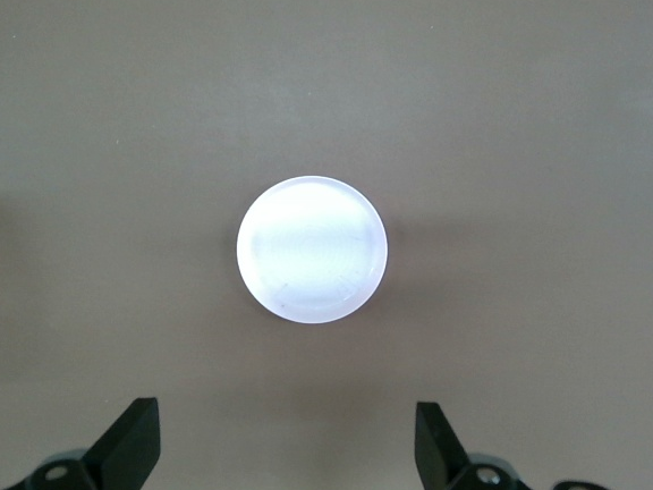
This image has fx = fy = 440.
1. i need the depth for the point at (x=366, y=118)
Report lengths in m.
0.526
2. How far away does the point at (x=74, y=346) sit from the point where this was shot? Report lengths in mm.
574
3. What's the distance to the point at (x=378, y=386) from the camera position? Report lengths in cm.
58.8
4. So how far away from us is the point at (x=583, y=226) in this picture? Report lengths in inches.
21.7
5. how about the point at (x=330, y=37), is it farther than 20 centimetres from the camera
Yes.
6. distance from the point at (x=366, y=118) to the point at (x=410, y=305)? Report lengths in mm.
241
